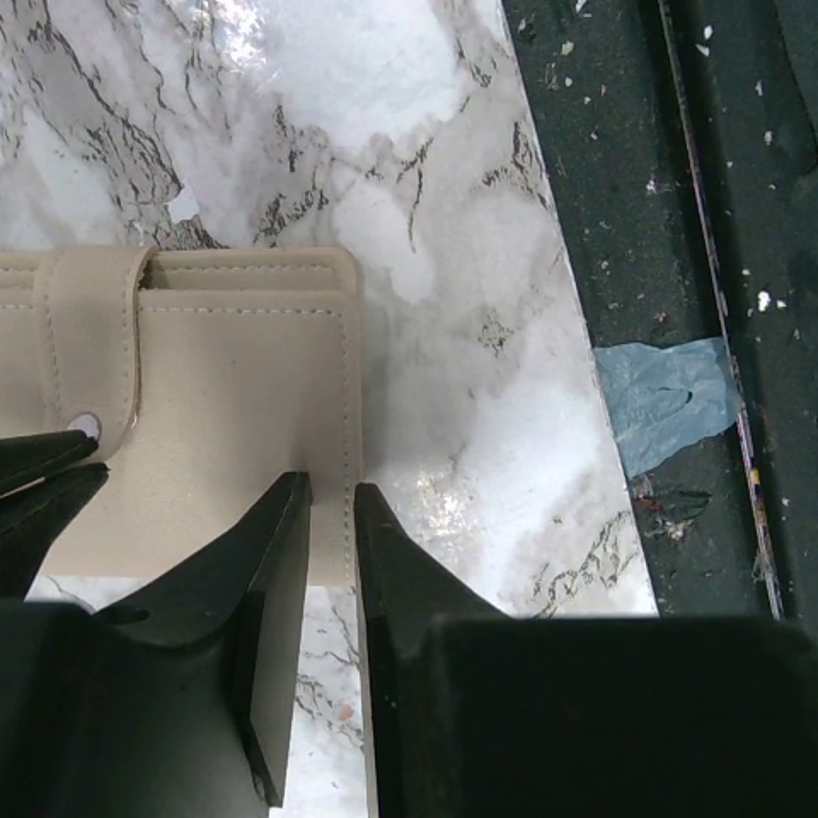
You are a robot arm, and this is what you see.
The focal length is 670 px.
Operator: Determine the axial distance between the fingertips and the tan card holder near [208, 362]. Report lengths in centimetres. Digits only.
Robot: 1.7
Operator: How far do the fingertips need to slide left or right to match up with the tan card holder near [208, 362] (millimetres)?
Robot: left by 24
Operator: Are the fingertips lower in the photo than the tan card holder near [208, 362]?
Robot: yes
